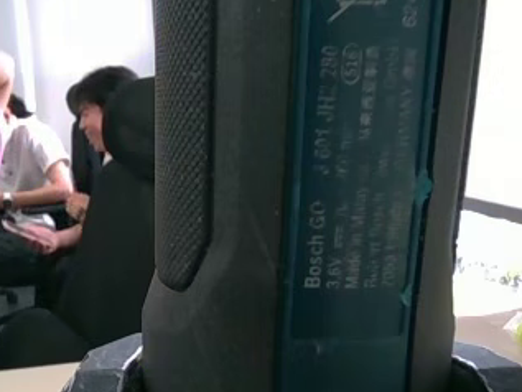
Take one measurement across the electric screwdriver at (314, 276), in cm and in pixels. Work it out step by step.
Real size ≈ 3.1 cm
Opposite edges: (157, 271), (450, 282)
Apparent size = √((450 − 157)² + (282 − 271)²) = 293 px
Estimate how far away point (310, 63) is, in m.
0.06
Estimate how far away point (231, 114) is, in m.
0.06
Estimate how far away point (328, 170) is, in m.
0.06
